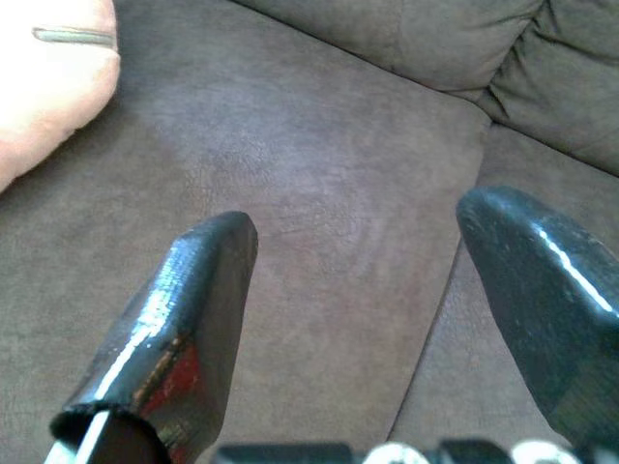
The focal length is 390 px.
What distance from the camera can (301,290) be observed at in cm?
28.7

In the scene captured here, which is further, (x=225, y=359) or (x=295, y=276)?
(x=295, y=276)

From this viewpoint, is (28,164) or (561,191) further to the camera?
(561,191)

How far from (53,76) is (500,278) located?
0.295 meters

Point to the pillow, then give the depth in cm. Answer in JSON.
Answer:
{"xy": [48, 87], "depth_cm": 25.5}

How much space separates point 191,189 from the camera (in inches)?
11.86

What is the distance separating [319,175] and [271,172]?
4.1 cm

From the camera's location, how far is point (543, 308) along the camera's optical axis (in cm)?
6.8

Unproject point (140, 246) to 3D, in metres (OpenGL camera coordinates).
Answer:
(-0.122, -0.018, -0.277)

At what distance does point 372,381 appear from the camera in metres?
0.283

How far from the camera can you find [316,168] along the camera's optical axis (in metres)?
0.333

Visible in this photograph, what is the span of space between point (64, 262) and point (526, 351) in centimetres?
28.8

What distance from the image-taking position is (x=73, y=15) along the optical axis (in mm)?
267

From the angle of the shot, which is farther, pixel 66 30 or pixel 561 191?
pixel 561 191

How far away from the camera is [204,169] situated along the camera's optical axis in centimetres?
31.1

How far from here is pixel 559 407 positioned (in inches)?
2.59

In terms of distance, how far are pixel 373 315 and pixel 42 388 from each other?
23.0cm

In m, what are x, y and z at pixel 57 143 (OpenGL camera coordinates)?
(-0.181, 0.056, -0.276)
